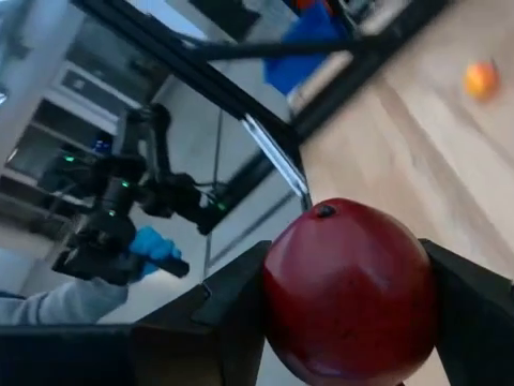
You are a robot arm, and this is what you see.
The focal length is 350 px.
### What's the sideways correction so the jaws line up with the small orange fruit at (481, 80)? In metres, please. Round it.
0.17 right

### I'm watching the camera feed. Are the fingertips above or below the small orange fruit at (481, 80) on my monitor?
below

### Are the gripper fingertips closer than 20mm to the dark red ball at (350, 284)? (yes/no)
no

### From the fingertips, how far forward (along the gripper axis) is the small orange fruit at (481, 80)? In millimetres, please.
282

